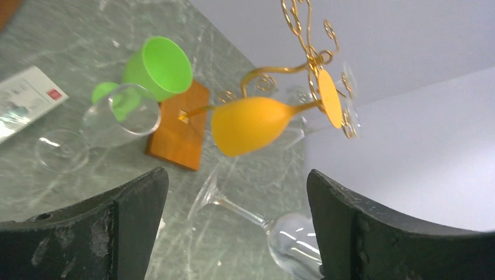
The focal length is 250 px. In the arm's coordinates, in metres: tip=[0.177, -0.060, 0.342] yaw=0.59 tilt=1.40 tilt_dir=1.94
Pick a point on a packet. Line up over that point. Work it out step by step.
Packet: at (26, 98)
Going straight down, the gripper lands at: (46, 211)
Gap right in the picture ≈ -0.067 m
Gap up in the picture ≈ 0.133 m
Picture right, in the arm's axes = (cos(yaw), sin(yaw)) = (cos(0.59), sin(0.59)) = (0.831, 0.556)
Picture up, in the arm's axes = (-sin(yaw), cos(yaw)) = (-0.556, 0.831)
Move = gap right * picture right + gap up * picture up = -0.067 * (0.831, 0.556) + 0.133 * (-0.556, 0.831) = (-0.130, 0.073) m
New position = tip + move = (0.177, -0.060) + (-0.130, 0.073) = (0.047, 0.013) m
Distance to move = sqrt((-0.130)^2 + 0.073^2) = 0.149 m
Already lined up (within 0.02 m)? 0.149 >= 0.02, so no
